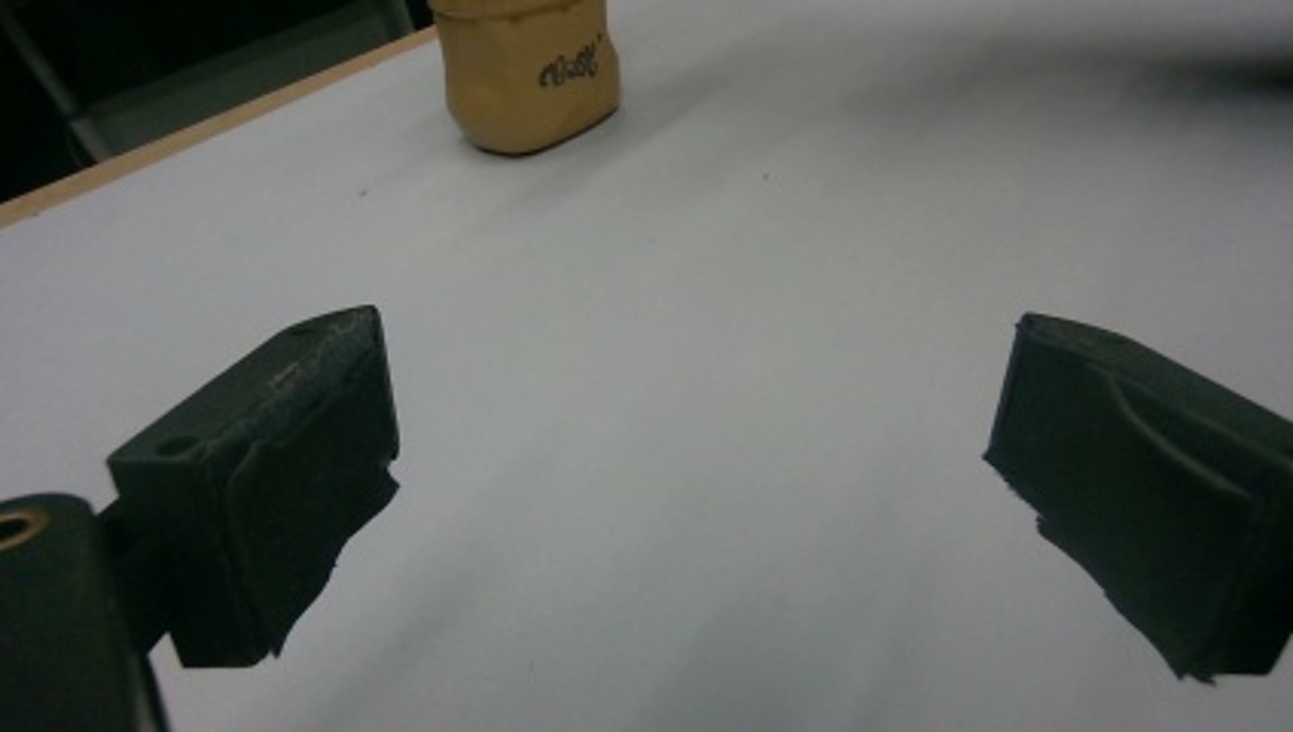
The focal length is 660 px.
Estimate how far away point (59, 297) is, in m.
0.27
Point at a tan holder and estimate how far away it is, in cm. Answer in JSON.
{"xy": [526, 71], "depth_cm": 28.2}
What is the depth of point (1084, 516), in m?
0.08
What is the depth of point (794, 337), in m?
0.20
